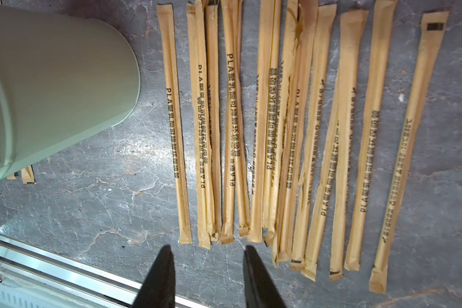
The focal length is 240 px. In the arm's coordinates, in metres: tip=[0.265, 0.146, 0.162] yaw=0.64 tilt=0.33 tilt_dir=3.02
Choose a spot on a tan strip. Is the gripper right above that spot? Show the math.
Tan strip: at (433, 23)
Where the gripper would land: (250, 140)
Offset right in the image ≈ 0.133 m
Offset up in the image ≈ 0.099 m
Image right, in the arm's axes = (cos(yaw), sin(yaw)) = (cos(0.64), sin(0.64)) = (0.802, 0.597)
Image up, in the arm's axes = (-sin(yaw), cos(yaw)) = (-0.597, 0.802)
Move = offset right × image right + offset up × image up = 0.133 × (0.802, 0.597) + 0.099 × (-0.597, 0.802) = (0.048, 0.159) m
Target = tip + move = (0.265, 0.146) + (0.048, 0.159) = (0.313, 0.305) m
Distance to move = √(0.048² + 0.159²) = 0.166 m
Lined up (within 0.02 m)? 0.166 ≥ 0.02, so no
